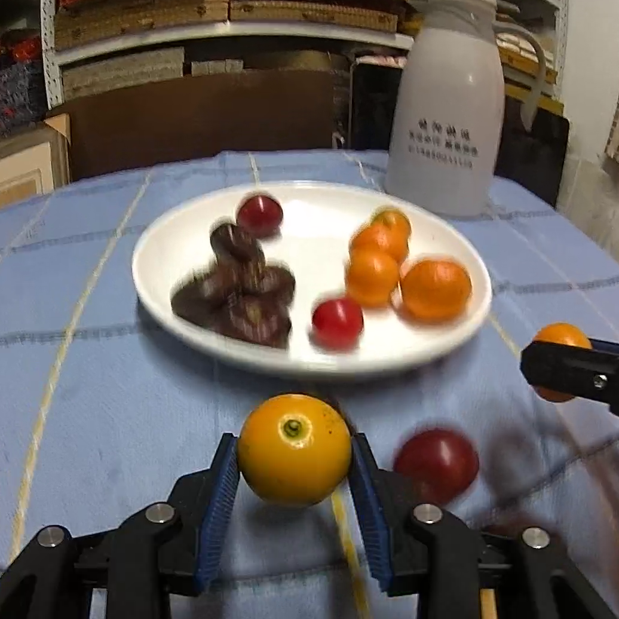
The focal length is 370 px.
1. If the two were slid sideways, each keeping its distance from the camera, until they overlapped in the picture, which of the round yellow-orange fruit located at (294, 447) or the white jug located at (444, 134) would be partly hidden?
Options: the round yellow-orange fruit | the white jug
the white jug
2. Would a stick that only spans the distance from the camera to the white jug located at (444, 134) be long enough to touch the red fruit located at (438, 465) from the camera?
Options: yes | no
yes
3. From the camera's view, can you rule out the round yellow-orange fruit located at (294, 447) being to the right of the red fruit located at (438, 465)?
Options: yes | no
yes
